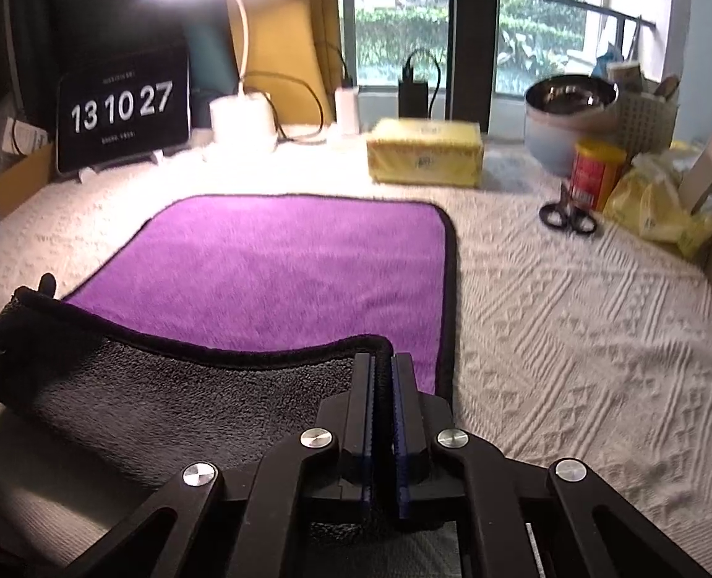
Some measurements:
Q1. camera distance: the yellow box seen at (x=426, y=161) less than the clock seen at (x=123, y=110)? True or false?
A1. True.

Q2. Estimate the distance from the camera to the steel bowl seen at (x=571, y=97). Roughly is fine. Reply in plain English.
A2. From the look of it, the steel bowl seen at (x=571, y=97) is 36 cm from the camera.

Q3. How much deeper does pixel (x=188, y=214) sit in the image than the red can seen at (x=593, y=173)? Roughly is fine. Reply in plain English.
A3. Pixel (x=188, y=214) is more remote from the camera than the red can seen at (x=593, y=173) by 5 cm.

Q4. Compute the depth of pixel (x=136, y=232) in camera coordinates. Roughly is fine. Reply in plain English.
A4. From where the picture was taken, pixel (x=136, y=232) is about 34 cm away.

